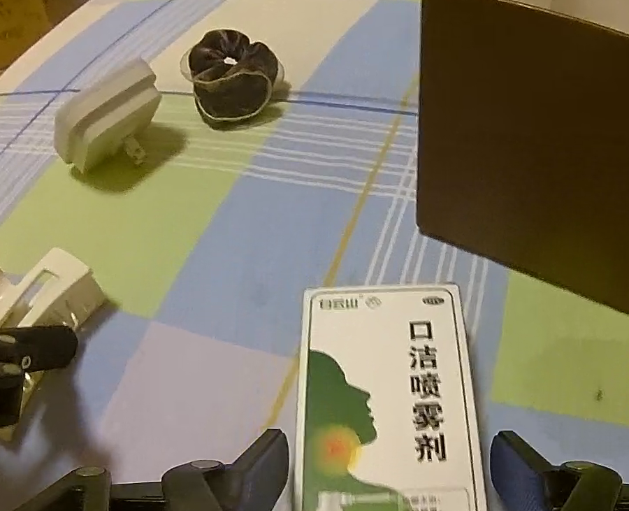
is the spot at (x=391, y=12) behind the spot at (x=583, y=295) depth-wise
Answer yes or no. -> Yes.
Which object, the spot at (x=130, y=416) or the spot at (x=444, y=426), has more distance to the camera? -> The spot at (x=130, y=416).
depth check: the spot at (x=451, y=45) vs the spot at (x=76, y=169), which is farther -> The spot at (x=76, y=169).
What depth would a depth sensor at the camera report for the spot at (x=371, y=368)? A rough figure will do. -> 16 cm.
